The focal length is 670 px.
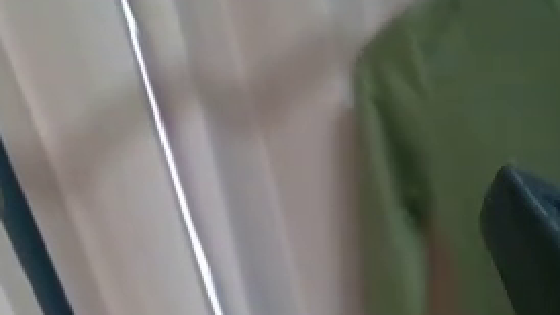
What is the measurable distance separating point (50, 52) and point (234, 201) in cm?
24.8

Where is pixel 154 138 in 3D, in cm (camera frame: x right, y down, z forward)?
(-12.8, -2.0, 66.7)

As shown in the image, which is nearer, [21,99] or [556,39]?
[556,39]

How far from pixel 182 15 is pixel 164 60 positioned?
4.5 cm

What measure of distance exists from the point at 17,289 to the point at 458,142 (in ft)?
1.495

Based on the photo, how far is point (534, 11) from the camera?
1.726ft

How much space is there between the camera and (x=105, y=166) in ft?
2.234

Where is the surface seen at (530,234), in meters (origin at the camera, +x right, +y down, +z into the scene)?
(0.053, 0.017, 0.149)

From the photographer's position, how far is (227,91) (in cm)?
69.0

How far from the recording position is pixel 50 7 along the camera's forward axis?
0.600 metres

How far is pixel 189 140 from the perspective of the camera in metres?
0.676

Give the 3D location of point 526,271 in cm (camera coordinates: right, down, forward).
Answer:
(5.3, 2.5, 15.0)

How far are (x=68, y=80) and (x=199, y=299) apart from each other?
0.966 feet

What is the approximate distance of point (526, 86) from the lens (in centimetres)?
55.1

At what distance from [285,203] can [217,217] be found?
9.4 cm

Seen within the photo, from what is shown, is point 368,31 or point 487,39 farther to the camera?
point 368,31

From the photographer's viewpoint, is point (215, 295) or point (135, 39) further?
point (215, 295)

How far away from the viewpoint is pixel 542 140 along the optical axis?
55.7cm

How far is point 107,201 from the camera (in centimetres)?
70.3

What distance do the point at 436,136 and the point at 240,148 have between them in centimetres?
20.8

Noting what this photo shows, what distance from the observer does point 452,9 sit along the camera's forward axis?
0.568 m
